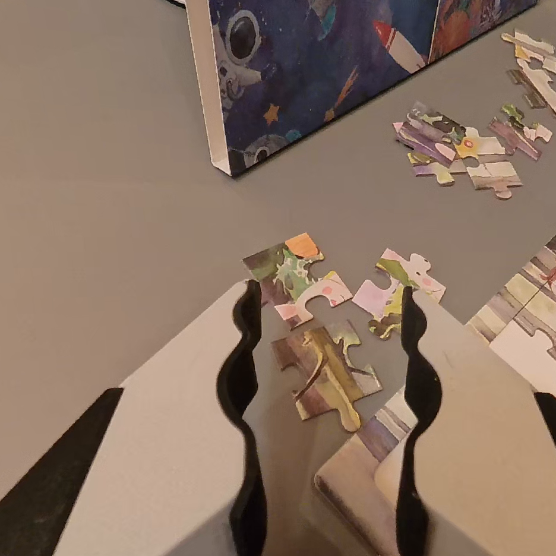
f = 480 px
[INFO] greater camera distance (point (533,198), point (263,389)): Point (533,198).
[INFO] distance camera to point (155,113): 225 mm.
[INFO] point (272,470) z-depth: 151 mm.
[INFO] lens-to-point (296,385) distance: 168 mm.
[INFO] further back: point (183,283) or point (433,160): Point (433,160).
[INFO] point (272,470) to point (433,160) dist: 172 mm.
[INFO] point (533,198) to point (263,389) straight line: 181 mm.
